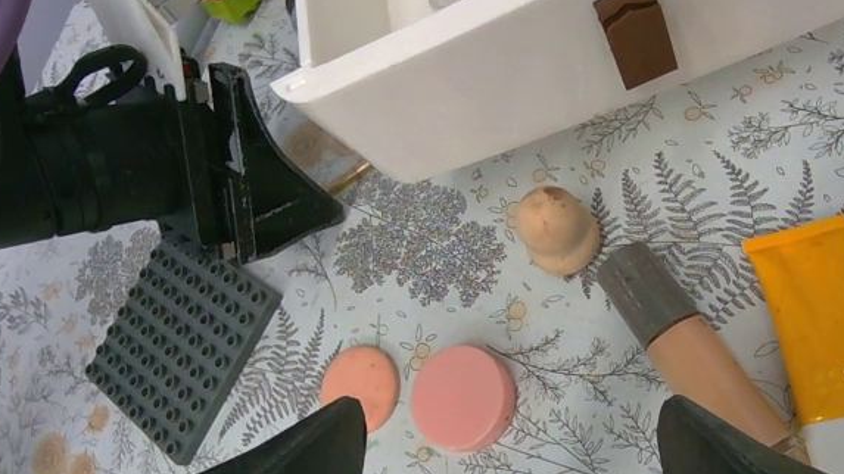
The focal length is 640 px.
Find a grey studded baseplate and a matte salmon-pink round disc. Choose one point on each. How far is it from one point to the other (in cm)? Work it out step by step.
Grey studded baseplate: pixel (198, 309), depth ≈ 43.2 cm
Matte salmon-pink round disc: pixel (467, 389), depth ≈ 32.9 cm
Gap in the image plane ≈ 19.6 cm
Depth gap = 43.2 − 32.9 = 10.3 cm
Distance = √(gap in the image plane² + depth gap²) = √(19.6² + 10.3²) = 22.1 cm
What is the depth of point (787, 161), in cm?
30.9
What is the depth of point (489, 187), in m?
0.374
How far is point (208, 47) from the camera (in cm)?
51.5
